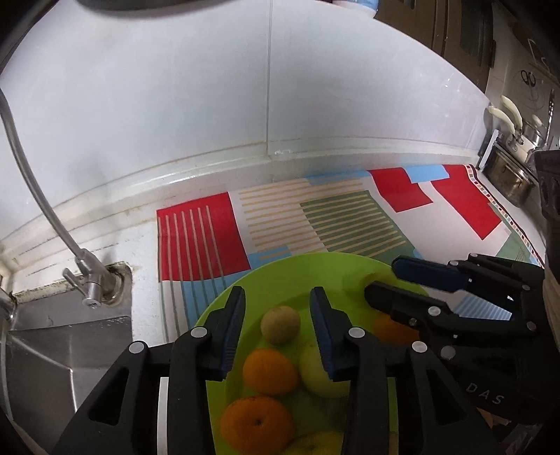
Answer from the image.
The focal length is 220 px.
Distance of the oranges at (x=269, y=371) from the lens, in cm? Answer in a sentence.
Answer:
In camera coordinates, the oranges at (x=269, y=371) have a depth of 10.8 cm.
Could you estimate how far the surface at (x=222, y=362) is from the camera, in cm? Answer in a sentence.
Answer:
Judging by eye, the surface at (x=222, y=362) is 6.8 cm from the camera.
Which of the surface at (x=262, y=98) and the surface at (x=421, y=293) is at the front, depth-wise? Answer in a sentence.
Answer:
Of the surface at (x=262, y=98) and the surface at (x=421, y=293), the shallower in depth is the surface at (x=421, y=293).
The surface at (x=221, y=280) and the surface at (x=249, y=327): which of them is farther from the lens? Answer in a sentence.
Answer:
Depth comparison of the surface at (x=221, y=280) and the surface at (x=249, y=327): the farther is the surface at (x=221, y=280).
